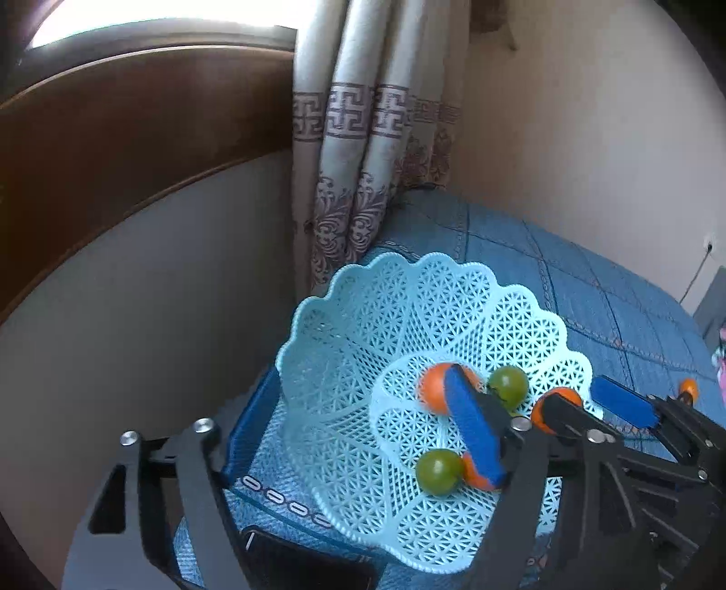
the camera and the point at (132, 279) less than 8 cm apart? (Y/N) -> N
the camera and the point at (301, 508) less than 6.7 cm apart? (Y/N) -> N
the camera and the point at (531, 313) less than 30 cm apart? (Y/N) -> Y
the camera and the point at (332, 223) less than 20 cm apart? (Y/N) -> N
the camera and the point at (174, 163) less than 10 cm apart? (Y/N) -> N
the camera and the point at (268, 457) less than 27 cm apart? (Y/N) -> Y
